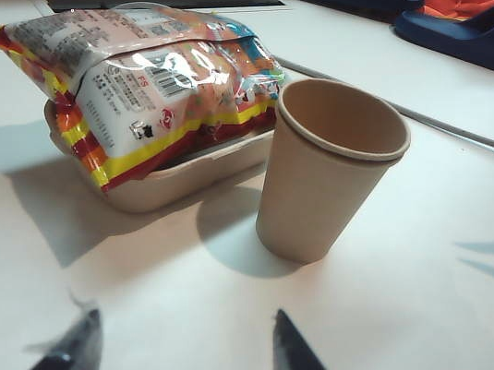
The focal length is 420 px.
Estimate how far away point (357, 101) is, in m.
0.26
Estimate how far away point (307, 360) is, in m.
0.08
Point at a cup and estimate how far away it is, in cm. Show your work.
Position in the image: (341, 137)
Edge pixels: (319, 258), (350, 86)
Size in the image = √((350 − 319)² + (258 − 86)²) = 175 px
Actual size ≈ 11.0 cm
Distance from the camera = focal length × actual size / size in the image = 420 × 11.0 / 175 = 26.4 cm
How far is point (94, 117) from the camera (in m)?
0.22
